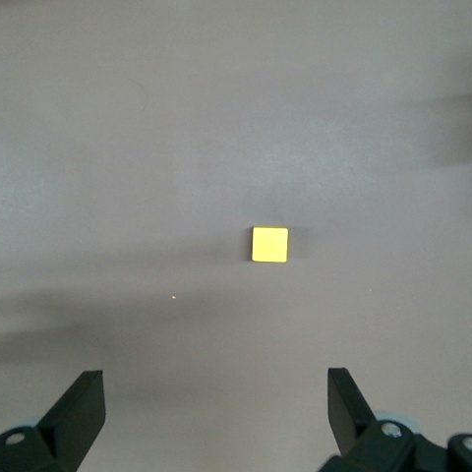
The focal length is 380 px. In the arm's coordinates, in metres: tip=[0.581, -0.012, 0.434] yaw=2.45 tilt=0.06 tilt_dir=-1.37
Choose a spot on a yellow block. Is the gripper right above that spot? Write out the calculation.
Yellow block: pixel (269, 245)
Spot straight below the gripper: (244, 253)
Error right in the picture ≈ 0.038 m
Error up in the picture ≈ 0.017 m
Picture right, in the arm's axes = (cos(yaw), sin(yaw)) = (cos(2.45), sin(2.45)) = (-0.770, 0.638)
Picture up, in the arm's axes = (-sin(yaw), cos(yaw)) = (-0.638, -0.770)
Move = error right * picture right + error up * picture up = 0.038 * (-0.770, 0.638) + 0.017 * (-0.638, -0.770) = (-0.040, 0.011) m
Target = tip + move = (0.581, -0.012) + (-0.040, 0.011) = (0.541, -0.001) m
Distance to move = sqrt((-0.040)^2 + 0.011^2) = 0.041 m
Lined up (within 0.02 m)? 0.041 >= 0.02, so no
